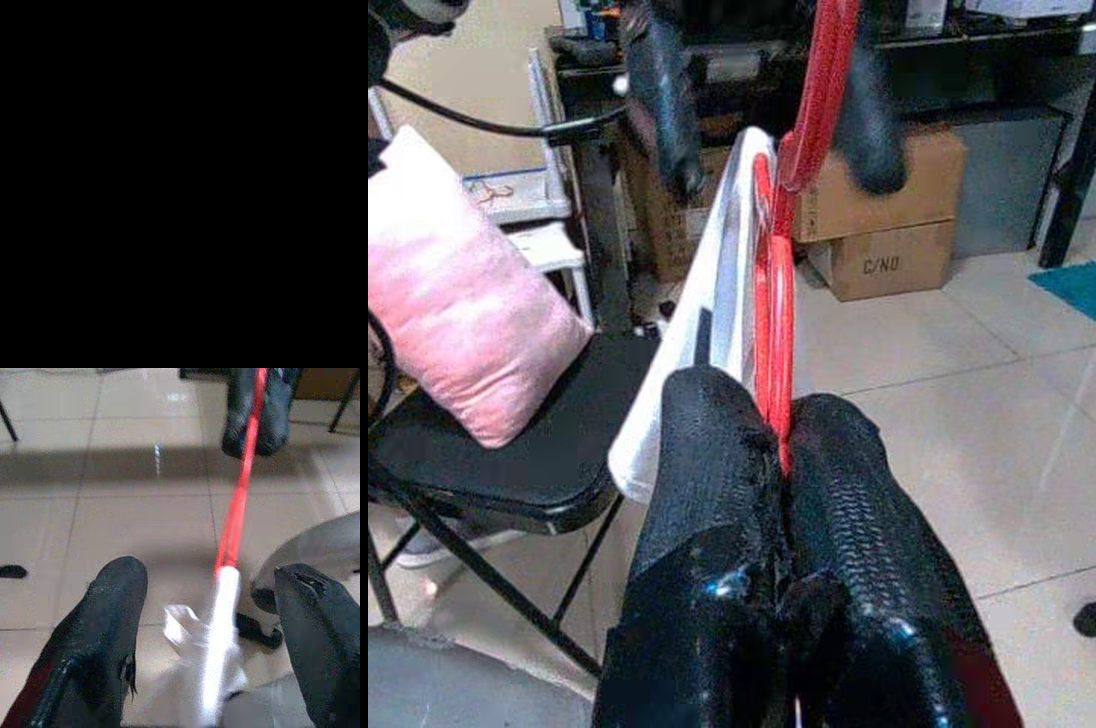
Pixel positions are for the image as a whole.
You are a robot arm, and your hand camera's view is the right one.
### Work out how far the pink cushion at (419,312) is from the camera's viewpoint. (in cm)
The depth is 71 centimeters.

### What depth would a depth sensor at the camera report for point (745,442), in cm?
The camera is 7 centimeters from point (745,442).

### In this image, which is closer: point (576,466) or point (438,662)?
Point (438,662) is nearer.

### Pick the farther one: point (480,701) or point (511,292).
Farther: point (511,292)

### Which is farther out, point (756,502) or point (511,462)?
The farther one is point (511,462).

